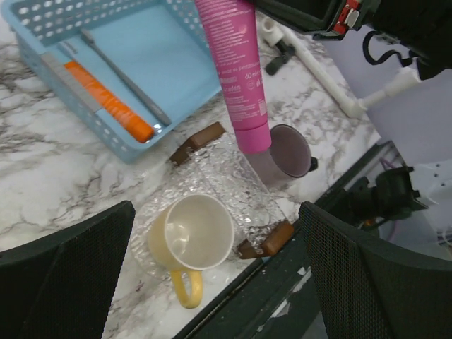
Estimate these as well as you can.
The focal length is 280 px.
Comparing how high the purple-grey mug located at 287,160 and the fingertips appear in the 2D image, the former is higher.
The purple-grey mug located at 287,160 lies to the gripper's right.
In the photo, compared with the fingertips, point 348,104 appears higher.
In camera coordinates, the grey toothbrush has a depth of 39.5 centimetres.
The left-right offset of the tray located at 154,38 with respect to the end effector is 12.0 centimetres left.
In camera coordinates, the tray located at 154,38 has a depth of 47.2 centimetres.
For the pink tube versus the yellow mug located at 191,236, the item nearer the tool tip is the pink tube.
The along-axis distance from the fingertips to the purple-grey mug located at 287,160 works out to 23.5 centimetres.
